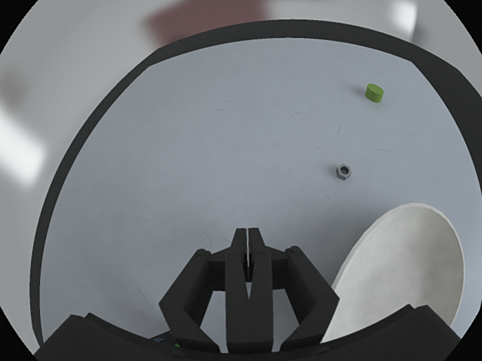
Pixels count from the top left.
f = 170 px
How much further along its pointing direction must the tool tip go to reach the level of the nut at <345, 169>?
approximately 39 mm

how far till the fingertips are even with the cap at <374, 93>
approximately 75 mm

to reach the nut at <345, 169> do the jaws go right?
yep

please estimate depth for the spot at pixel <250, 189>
approximately 157 mm

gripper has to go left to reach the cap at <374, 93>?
nope

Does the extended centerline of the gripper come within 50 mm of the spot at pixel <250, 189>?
yep

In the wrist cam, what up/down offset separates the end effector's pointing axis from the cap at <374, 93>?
up 152 mm

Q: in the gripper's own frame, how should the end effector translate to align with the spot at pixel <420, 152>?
right 216 mm; up 73 mm

